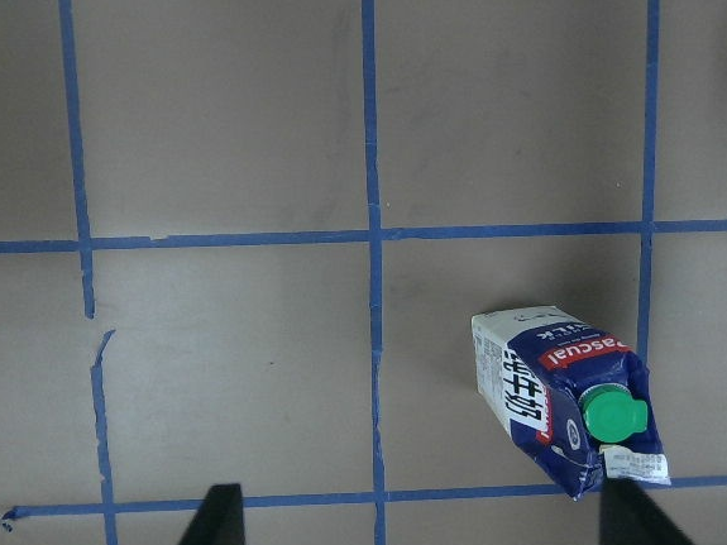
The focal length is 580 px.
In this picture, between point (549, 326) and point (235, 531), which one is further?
point (549, 326)

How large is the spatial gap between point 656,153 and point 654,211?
5.0 cm

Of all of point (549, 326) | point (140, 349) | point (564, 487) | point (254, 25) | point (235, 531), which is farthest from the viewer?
point (140, 349)

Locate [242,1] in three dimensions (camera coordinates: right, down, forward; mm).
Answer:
(-98, -218, 475)

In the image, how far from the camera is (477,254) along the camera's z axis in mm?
506

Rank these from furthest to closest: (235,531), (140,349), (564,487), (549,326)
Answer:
(140,349), (549,326), (564,487), (235,531)

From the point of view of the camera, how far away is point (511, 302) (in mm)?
512

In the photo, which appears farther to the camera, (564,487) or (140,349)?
(140,349)

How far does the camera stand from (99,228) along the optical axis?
0.498 m

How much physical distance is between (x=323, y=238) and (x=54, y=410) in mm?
281

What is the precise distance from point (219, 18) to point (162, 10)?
46mm

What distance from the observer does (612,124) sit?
1.614ft

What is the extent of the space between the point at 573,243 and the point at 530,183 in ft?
0.213

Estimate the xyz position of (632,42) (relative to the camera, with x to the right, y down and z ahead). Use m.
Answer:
(0.225, -0.192, 0.483)

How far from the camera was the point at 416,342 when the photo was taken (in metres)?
0.515

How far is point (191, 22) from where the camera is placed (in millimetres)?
476

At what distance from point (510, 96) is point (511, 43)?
0.140ft

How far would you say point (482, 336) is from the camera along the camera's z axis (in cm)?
48.0

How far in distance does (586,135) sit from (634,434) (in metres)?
0.268

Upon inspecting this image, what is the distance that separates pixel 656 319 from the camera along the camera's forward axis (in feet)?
1.691

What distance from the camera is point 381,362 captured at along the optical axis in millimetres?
517

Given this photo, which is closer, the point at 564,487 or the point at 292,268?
the point at 564,487

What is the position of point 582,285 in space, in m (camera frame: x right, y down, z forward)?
(0.193, 0.011, 0.510)
